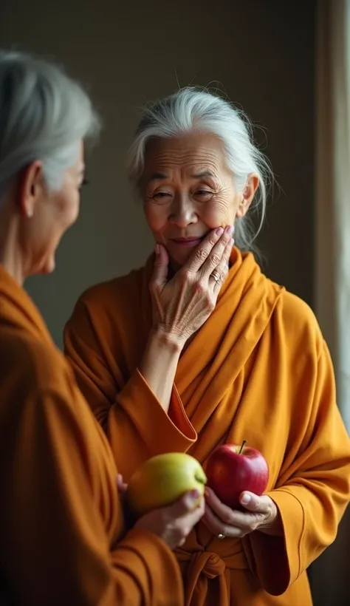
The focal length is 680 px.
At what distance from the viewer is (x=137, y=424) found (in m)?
1.22

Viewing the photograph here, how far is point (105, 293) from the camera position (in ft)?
4.72

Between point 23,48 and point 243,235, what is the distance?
1.16 meters

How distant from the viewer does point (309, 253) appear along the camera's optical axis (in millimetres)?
2166

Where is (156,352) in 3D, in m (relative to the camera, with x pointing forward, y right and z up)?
(1.27, -0.03, -0.09)

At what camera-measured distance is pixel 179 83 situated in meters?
2.21

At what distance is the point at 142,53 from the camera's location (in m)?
2.22

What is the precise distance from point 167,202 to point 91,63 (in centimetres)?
108

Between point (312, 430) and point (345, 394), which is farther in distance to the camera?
point (345, 394)

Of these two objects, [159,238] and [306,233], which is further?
[306,233]

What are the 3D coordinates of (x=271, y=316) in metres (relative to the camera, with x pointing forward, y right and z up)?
(1.39, 0.20, -0.03)

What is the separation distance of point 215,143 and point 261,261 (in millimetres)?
828

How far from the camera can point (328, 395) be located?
1.37 m

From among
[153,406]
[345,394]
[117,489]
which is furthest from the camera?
[345,394]

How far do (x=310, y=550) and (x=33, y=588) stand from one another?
26.3 inches

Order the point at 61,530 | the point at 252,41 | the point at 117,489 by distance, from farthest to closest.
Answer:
the point at 252,41, the point at 117,489, the point at 61,530

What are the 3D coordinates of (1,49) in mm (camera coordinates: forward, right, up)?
(1041, -268, 390)

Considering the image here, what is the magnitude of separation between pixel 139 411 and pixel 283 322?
0.37 meters

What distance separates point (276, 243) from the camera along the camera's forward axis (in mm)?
2180

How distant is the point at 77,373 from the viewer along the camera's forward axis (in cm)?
134

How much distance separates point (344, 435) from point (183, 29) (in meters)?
1.46

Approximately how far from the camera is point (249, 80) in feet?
7.07
